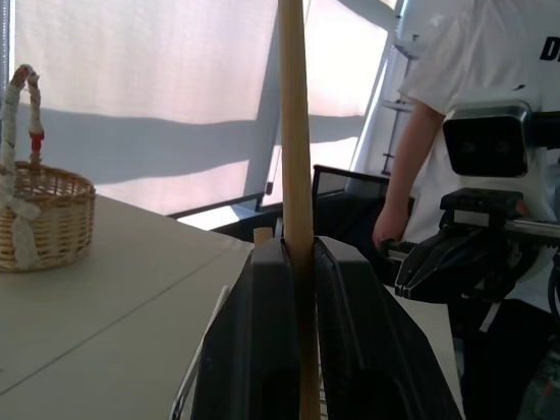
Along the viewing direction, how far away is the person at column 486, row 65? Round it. The camera is 92 cm from the person at column 486, row 65.
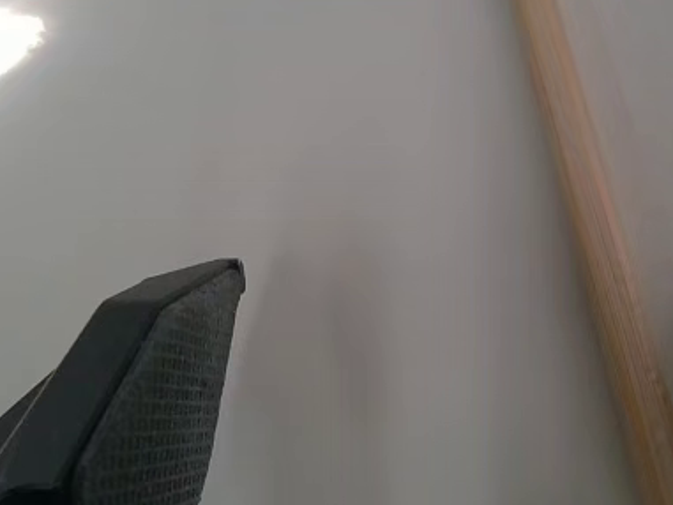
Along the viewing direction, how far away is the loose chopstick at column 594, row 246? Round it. The camera is 10 cm from the loose chopstick at column 594, row 246.
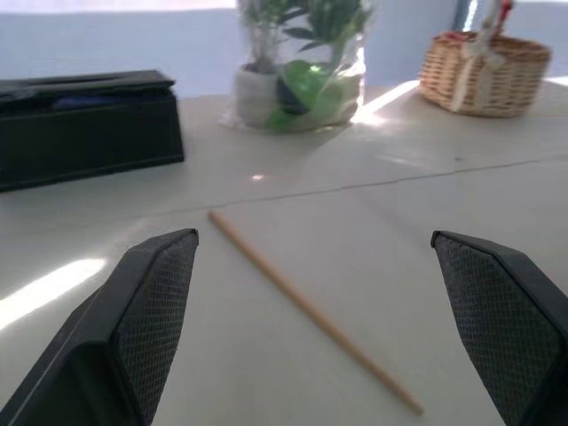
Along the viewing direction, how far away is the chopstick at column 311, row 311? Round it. The camera is 22 cm from the chopstick at column 311, row 311.
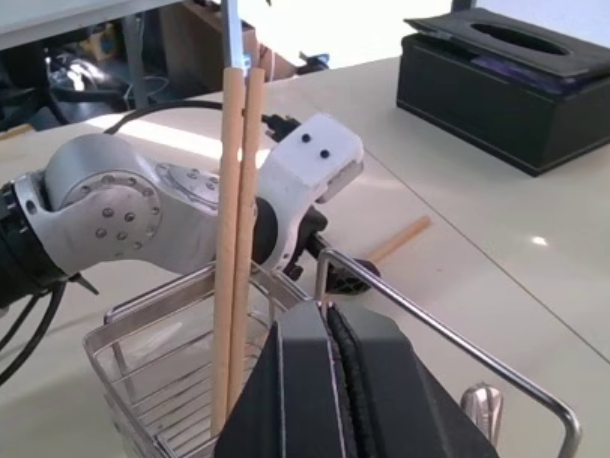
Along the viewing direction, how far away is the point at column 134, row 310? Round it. The camera is 23 cm from the point at column 134, row 310.
